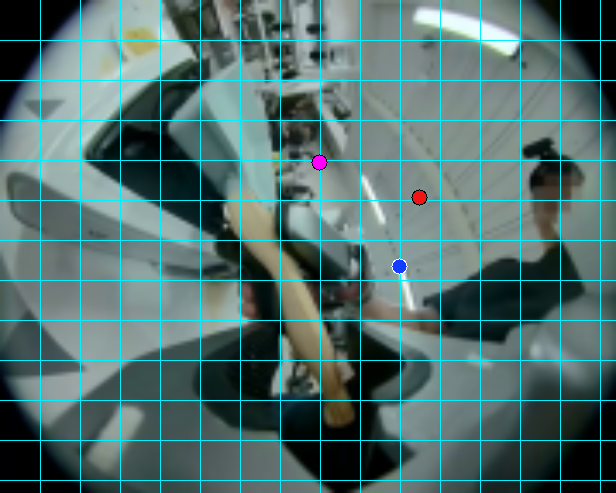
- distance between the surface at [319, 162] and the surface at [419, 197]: 3.6 metres
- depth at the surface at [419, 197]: 2.0 metres
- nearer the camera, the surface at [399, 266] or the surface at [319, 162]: the surface at [399, 266]
